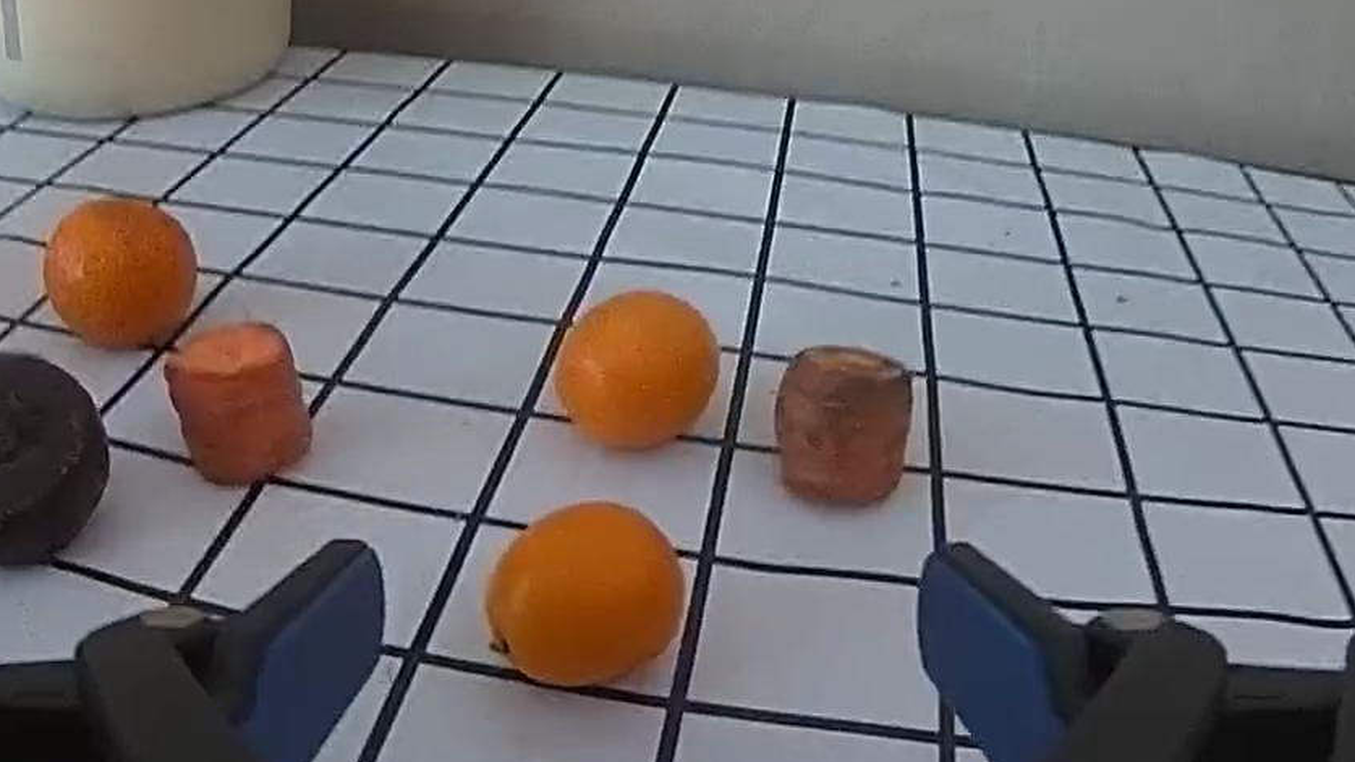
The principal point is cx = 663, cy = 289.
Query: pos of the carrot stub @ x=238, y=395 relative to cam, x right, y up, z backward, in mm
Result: (-84, -23, -234)
